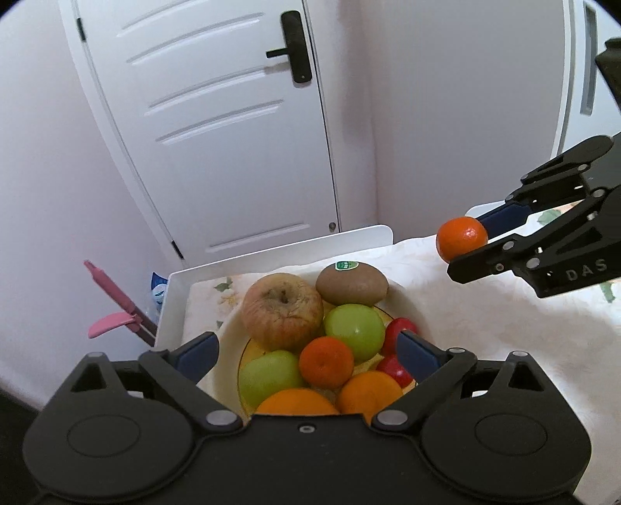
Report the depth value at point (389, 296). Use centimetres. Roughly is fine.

About 27 centimetres

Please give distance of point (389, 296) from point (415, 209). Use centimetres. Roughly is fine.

About 71 centimetres

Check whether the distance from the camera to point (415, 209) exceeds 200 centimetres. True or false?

False

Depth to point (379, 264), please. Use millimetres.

About 327 millimetres

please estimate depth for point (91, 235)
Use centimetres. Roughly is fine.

About 72 centimetres

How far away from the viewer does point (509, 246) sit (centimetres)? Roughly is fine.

About 12 centimetres

